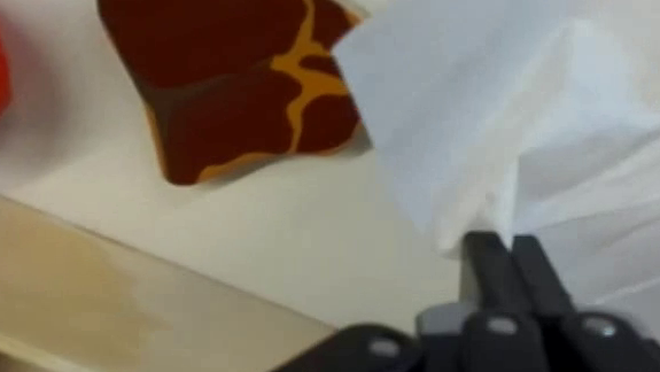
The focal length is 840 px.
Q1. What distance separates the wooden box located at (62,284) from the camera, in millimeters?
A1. About 241 millimeters

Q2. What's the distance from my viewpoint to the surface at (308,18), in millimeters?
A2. About 221 millimeters

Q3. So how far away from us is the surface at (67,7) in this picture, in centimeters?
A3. About 24.1 centimeters

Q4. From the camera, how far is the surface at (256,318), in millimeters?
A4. About 260 millimeters

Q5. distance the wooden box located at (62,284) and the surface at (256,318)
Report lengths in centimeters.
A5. About 5.8 centimeters

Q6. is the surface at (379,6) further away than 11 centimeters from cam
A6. Yes

